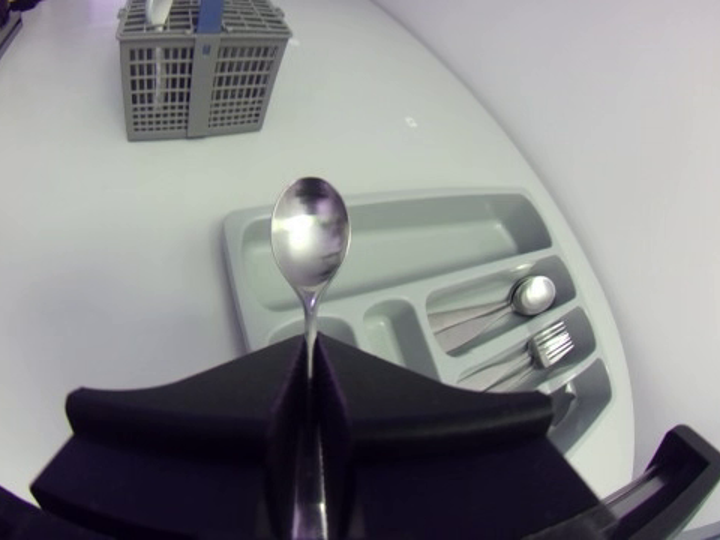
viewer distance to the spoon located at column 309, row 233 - 110 mm
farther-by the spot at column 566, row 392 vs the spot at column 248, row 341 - 134 mm
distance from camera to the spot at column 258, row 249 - 260 mm
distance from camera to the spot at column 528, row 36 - 486 mm
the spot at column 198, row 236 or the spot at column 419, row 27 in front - the spot at column 198, row 236
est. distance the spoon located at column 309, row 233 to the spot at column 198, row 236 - 178 mm
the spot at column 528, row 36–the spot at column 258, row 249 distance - 640 mm
